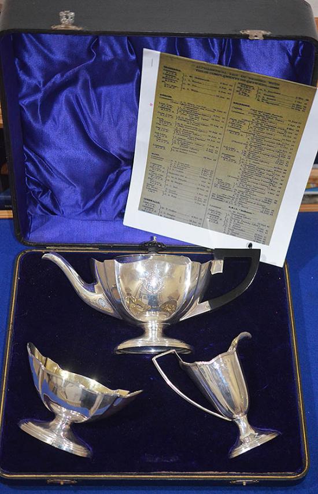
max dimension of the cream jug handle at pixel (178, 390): 0.12 m
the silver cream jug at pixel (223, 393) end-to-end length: 0.15 m
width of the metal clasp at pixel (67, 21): 0.03 m
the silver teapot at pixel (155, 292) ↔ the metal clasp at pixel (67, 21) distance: 0.35 m
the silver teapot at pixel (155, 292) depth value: 1.37 m
